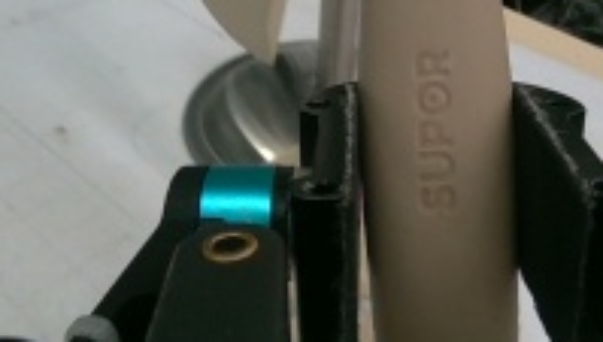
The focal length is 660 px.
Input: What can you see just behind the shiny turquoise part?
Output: A round, shiny metal dish
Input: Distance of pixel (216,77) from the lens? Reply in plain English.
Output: It's 36.1 centimeters away.
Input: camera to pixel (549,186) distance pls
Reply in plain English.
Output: Maybe 7.9 centimeters.
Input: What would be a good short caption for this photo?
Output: A black gripper holds a beige handle embossed with the word SUPOR.
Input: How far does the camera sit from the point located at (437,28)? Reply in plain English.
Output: 8.8 centimeters or so.
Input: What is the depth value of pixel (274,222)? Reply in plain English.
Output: 8.1 centimeters.
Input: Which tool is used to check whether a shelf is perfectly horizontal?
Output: A spirit level
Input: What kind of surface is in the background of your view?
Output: A pale, whitish flat surface
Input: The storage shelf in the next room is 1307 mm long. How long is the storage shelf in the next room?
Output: The storage shelf in the next room is 1307 mm long.
